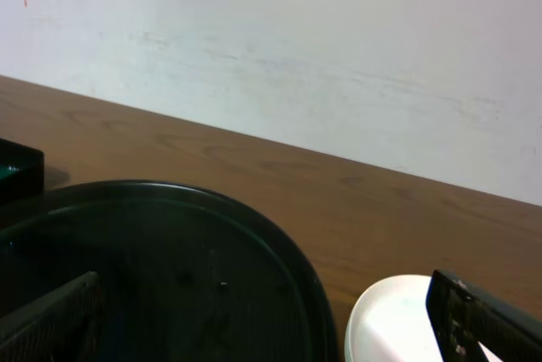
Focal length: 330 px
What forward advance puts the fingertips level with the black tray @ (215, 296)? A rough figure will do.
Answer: ~162 mm
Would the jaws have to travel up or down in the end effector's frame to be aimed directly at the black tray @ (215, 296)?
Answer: down
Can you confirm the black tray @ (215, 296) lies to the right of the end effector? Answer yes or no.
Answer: no
